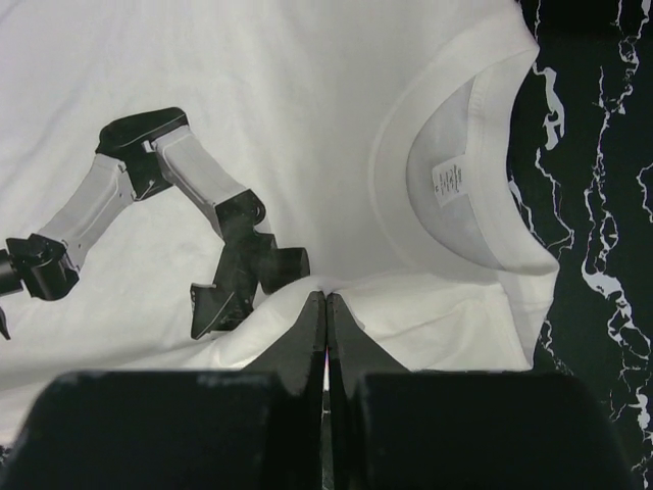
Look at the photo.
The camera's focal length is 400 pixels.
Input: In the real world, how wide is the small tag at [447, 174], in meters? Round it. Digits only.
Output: 0.02
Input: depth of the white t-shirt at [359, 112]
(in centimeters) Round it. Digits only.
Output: 28
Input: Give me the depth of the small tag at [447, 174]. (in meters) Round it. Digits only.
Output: 0.28
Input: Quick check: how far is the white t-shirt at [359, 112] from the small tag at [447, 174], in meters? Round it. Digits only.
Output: 0.08
